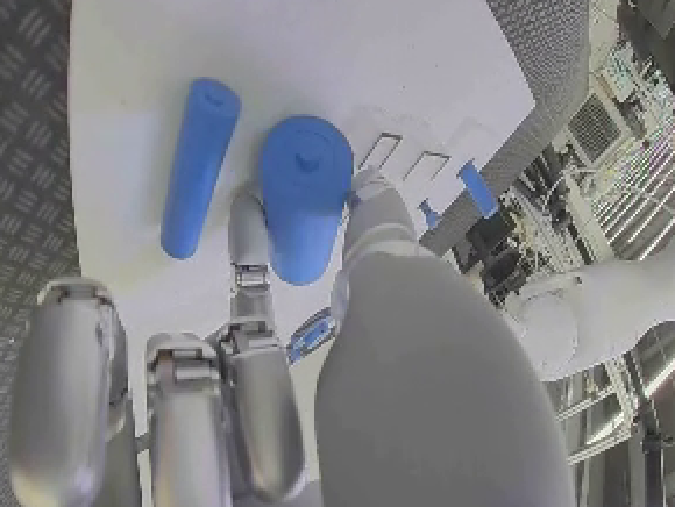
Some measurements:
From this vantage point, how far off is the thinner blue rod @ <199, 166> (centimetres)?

7.9 centimetres

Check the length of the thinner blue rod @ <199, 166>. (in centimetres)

4.9 centimetres

